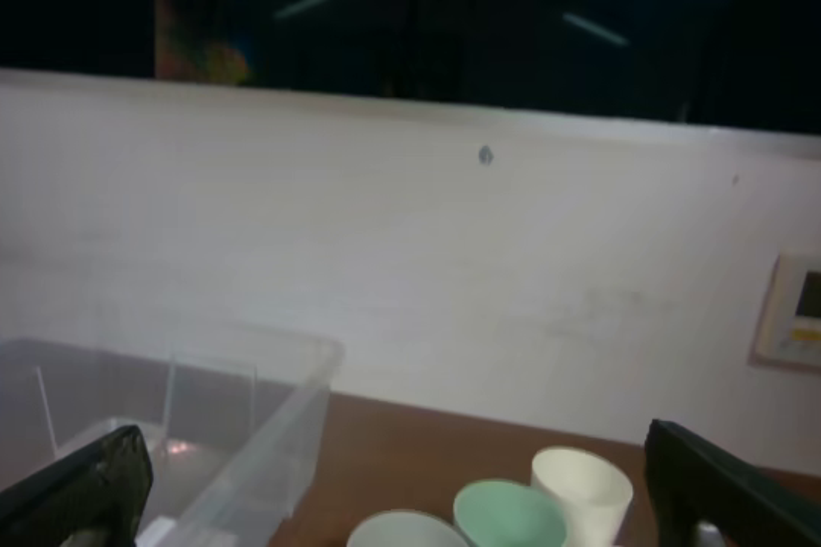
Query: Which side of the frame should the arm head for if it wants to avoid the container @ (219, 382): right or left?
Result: right
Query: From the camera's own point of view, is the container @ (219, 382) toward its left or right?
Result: left
